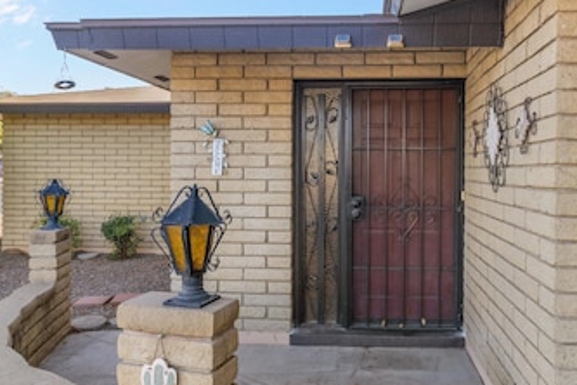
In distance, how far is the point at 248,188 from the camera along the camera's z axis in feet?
15.0

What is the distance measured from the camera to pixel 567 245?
223 centimetres

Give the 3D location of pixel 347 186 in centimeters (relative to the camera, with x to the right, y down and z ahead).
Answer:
(53, -6, 456)

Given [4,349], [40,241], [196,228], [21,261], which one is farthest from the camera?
[21,261]

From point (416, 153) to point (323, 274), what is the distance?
135 centimetres

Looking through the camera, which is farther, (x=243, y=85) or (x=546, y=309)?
(x=243, y=85)

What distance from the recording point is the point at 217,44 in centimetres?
399

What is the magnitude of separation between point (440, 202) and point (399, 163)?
0.49 metres

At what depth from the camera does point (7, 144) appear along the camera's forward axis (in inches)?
371

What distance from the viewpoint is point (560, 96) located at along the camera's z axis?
2.22m

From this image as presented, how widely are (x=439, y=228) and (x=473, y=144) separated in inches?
34.2

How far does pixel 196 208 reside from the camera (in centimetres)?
219

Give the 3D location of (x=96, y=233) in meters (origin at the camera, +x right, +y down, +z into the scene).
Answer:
(-3.17, 0.66, 9.23)

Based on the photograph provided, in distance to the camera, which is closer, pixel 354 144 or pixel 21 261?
pixel 354 144

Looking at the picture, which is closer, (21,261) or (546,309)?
(546,309)

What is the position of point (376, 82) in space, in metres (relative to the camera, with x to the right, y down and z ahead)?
(0.77, -0.95, 4.44)

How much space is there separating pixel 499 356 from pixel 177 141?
119 inches

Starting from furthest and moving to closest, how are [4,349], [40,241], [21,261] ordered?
1. [21,261]
2. [40,241]
3. [4,349]

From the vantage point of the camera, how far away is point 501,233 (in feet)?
10.4

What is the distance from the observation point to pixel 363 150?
4543mm

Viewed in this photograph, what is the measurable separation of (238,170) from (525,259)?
257cm

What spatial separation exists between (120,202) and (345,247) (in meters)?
5.61

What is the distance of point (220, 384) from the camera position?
2.06 m
